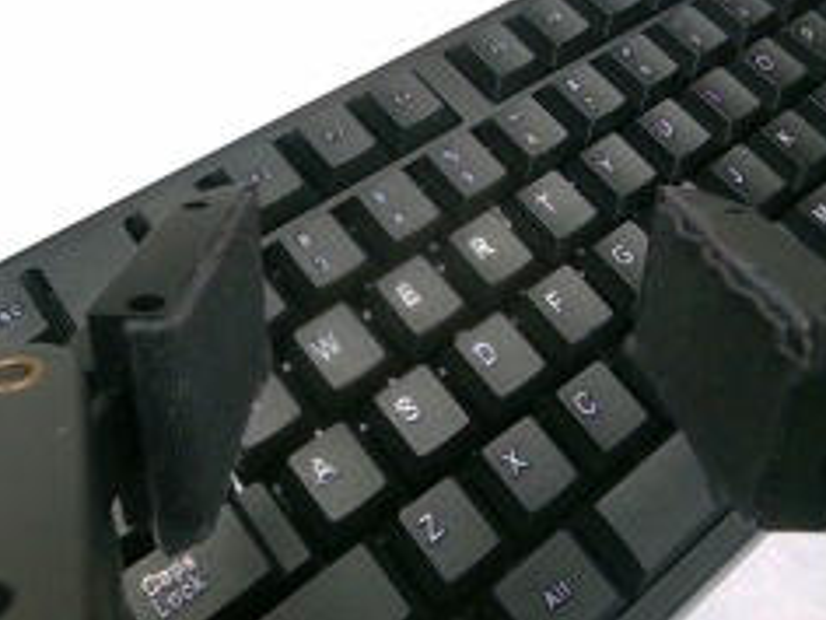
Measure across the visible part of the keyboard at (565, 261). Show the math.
Physical size ≈ 13.2 cm
Edge pixels: (448, 34), (722, 566)
Apparent size = sqrt((722 - 448)^2 + (566 - 34)^2) = 598 px
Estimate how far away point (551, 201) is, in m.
0.161
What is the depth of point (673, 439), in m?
0.142
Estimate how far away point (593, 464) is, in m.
0.139
